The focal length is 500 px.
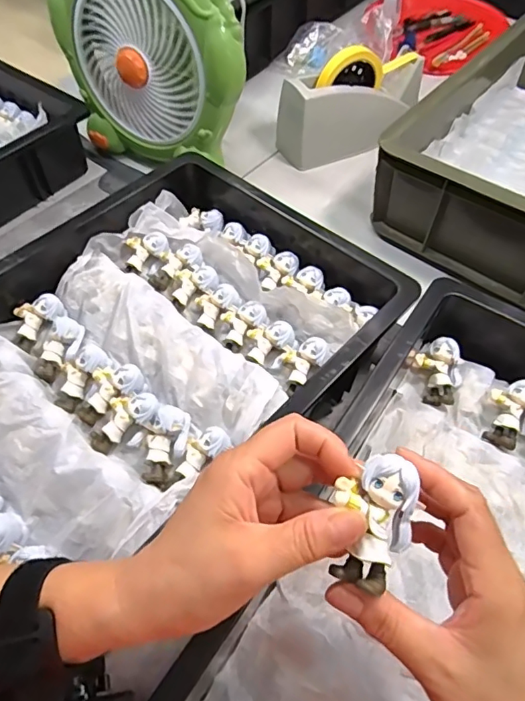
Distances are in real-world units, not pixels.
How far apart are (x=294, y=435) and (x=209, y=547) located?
6.3 centimetres

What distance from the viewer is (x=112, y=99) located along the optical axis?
631 millimetres

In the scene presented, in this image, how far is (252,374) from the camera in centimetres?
43.1

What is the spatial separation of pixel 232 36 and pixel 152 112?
0.156 metres

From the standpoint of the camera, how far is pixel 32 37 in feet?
3.543

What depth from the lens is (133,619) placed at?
8.33 inches

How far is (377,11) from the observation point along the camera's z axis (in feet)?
2.544

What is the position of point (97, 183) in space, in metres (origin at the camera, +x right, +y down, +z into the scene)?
(-0.223, -0.226, 0.671)

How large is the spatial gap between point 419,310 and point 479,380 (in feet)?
0.301

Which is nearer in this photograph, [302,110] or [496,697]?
[496,697]

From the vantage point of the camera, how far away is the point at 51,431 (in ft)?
1.274

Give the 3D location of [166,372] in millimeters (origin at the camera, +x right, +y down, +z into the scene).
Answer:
(-84, 20, 434)

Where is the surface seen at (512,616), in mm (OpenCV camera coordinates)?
(111, 118, 220)

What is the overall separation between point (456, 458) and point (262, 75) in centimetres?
69.0

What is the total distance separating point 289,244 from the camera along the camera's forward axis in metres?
0.530

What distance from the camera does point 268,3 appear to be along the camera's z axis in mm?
739

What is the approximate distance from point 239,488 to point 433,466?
98 millimetres

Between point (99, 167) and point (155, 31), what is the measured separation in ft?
0.651

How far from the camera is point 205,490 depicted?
228 millimetres

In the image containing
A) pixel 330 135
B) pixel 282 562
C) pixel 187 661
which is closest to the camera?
pixel 282 562

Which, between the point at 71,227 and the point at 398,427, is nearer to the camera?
the point at 398,427

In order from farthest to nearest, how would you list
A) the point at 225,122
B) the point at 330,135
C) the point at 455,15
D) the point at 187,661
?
the point at 455,15 → the point at 330,135 → the point at 225,122 → the point at 187,661
